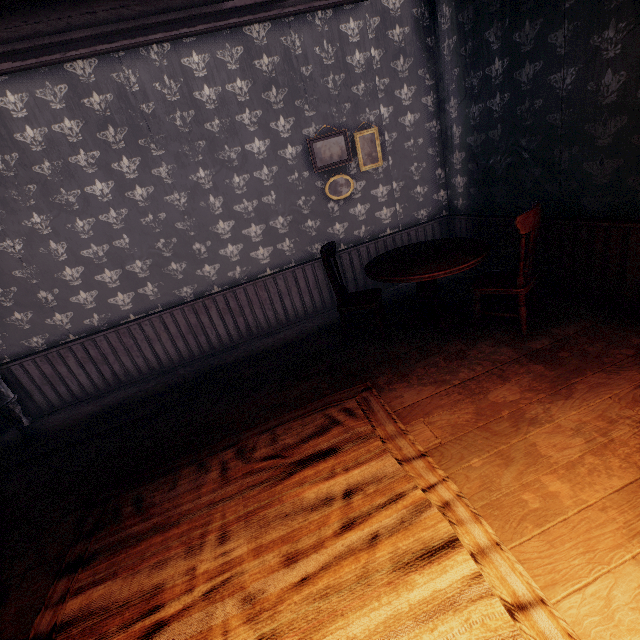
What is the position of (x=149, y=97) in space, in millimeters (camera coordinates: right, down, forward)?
(-1994, -2602, 3742)

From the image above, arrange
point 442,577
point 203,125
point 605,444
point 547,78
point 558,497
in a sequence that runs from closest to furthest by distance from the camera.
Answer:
point 442,577, point 558,497, point 605,444, point 547,78, point 203,125

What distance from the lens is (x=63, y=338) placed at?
4.31 meters

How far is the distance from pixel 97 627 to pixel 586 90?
540 cm

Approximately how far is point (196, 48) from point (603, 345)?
5253mm

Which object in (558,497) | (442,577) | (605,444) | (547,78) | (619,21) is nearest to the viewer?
(442,577)

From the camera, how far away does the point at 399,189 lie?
4.92m

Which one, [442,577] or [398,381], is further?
[398,381]

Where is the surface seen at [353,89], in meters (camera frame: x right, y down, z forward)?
(0.45, -3.10, 4.30)

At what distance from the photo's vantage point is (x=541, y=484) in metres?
1.90

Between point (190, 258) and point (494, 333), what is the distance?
392cm

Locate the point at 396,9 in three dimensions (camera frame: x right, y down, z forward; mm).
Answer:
(989, -4014, 4137)

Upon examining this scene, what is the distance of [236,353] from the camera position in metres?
4.66

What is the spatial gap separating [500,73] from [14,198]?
574cm

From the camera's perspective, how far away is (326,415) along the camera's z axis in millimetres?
2865

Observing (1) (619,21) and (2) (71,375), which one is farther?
(2) (71,375)

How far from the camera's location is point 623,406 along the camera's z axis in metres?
2.22

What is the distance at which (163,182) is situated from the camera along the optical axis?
405 cm

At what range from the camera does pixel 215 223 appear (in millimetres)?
4367

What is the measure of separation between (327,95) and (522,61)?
222 cm

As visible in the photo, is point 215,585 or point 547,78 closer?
point 215,585

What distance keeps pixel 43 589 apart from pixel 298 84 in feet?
17.8

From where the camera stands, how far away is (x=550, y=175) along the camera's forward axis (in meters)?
3.48
